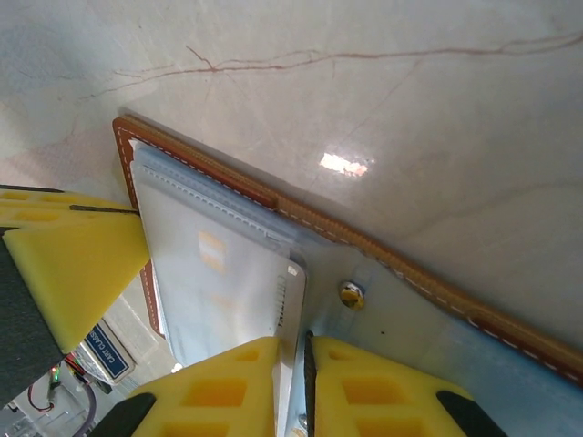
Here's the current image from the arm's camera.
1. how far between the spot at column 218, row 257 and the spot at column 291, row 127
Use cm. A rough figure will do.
Somewhere around 4 centimeters.
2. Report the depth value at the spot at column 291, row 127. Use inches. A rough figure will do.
3 inches or so.
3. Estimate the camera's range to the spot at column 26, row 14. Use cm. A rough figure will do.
Its depth is about 10 centimeters.
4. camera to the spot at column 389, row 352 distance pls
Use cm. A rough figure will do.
I'd say 8 centimeters.
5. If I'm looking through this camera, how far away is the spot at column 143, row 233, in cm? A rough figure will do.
11 centimeters, roughly.
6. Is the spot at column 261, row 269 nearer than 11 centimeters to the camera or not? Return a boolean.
True
